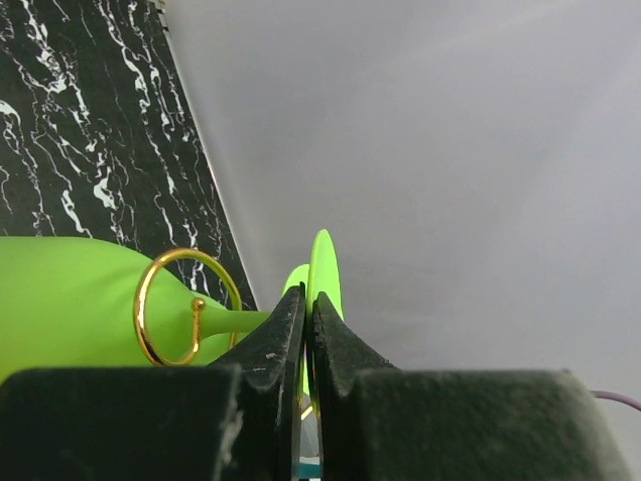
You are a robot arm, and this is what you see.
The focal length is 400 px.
From the camera, how far is the spot at column 80, row 51?
51.0 cm
Say whether the spot at column 319, row 208 is located less than 100 cm from the camera that shot this. True or false?
true
The spot at column 267, row 123 or the spot at column 363, row 44: which one is farther away from the camera?
the spot at column 267, row 123
Kindly provide the distance between the spot at column 253, row 79 and the spot at column 392, row 342.
53.9 cm
